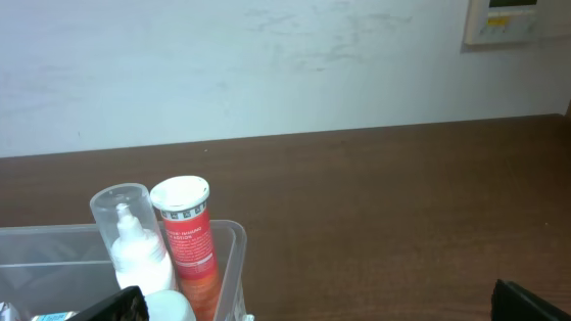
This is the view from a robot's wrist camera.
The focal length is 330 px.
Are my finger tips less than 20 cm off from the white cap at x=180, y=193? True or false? True.
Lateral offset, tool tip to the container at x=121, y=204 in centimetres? left: 10.3
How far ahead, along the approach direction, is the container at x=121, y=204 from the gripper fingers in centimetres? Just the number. 8.9
